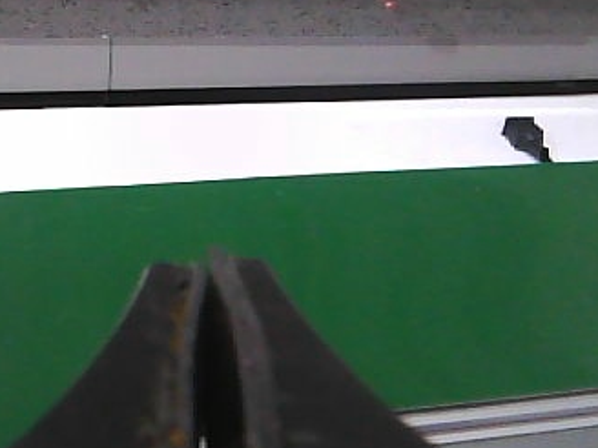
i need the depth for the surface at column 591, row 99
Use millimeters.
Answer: 727 mm
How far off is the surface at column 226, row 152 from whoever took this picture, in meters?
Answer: 0.602 m
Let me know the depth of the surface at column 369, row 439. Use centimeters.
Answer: 7.8 cm
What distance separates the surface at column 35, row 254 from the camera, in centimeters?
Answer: 40.0 cm
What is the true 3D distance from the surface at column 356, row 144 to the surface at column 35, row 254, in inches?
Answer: 11.4 in
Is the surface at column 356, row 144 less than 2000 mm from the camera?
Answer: Yes
